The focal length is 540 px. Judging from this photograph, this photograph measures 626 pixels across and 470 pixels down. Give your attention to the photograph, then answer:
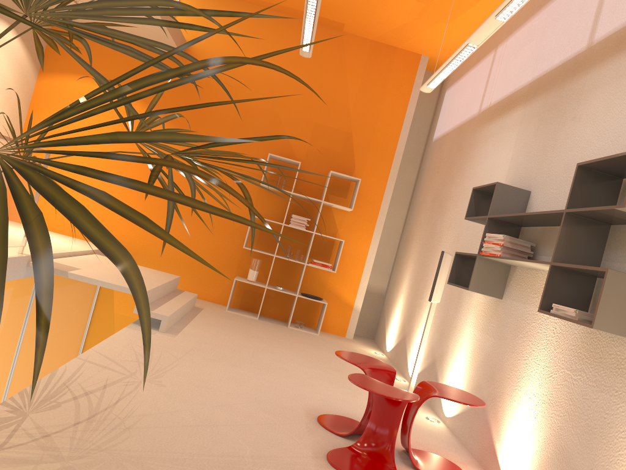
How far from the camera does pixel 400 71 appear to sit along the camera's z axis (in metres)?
7.12

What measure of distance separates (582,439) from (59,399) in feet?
8.37

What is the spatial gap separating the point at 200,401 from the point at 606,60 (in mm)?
3192

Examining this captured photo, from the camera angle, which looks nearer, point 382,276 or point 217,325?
point 217,325

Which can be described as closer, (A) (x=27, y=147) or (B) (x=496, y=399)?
(A) (x=27, y=147)

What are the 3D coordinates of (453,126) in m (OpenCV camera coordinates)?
(1.64, -1.27, 6.32)

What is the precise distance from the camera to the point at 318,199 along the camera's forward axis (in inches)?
262

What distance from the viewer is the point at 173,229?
696cm

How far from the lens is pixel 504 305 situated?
3.76 metres

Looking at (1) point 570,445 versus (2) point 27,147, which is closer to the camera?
(2) point 27,147

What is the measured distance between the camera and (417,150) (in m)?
7.65

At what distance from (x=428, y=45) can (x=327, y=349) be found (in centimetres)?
395

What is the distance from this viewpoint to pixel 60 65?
270 inches

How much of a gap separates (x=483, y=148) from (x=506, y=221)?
1520mm

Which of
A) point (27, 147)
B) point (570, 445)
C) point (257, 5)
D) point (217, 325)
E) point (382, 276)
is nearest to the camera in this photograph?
point (27, 147)

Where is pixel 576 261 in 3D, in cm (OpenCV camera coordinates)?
(135, 14, 277)

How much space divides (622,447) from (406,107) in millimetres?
5485

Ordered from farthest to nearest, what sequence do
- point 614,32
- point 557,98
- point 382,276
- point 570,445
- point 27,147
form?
point 382,276 > point 557,98 > point 614,32 > point 570,445 > point 27,147

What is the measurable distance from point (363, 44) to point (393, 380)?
5.02 m

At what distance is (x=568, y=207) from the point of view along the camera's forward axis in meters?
2.77

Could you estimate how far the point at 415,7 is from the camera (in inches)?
232

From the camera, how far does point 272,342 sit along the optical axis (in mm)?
5530

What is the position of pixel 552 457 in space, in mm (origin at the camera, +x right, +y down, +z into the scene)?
(1212, 1125, 2745)
